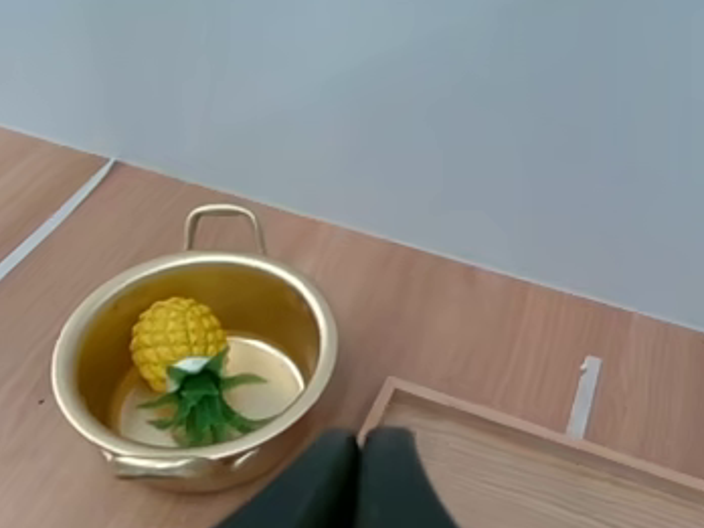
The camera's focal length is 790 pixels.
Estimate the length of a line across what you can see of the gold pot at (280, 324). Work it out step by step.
Actual size ≈ 16.1 cm
Edges: (101, 450), (305, 278)
Size in the image = √((305 − 101)² + (450 − 278)²) = 267 px
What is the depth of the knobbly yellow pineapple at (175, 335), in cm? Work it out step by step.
Actual size ≈ 5.7 cm
Edges: (136, 363), (212, 310)
Size in the image = √((212 − 136)² + (363 − 310)²) = 93 px
Depth = focal length × actual size ÷ size in the image = 790 × 5.7 ÷ 93 = 48.4 cm
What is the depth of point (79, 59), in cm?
63.2
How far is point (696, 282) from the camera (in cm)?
58.5
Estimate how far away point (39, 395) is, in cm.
51.8
